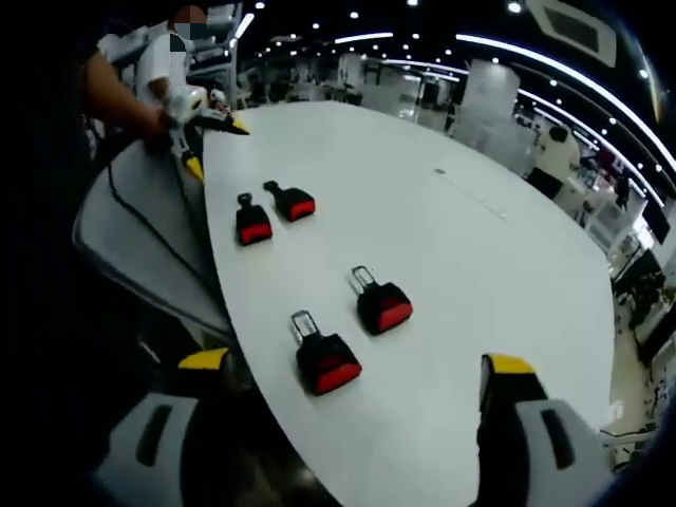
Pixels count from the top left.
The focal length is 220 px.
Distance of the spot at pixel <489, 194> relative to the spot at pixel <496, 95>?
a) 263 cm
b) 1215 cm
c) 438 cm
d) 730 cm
c)
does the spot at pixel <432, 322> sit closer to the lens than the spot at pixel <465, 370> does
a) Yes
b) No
b)
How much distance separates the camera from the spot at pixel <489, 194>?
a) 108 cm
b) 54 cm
b)
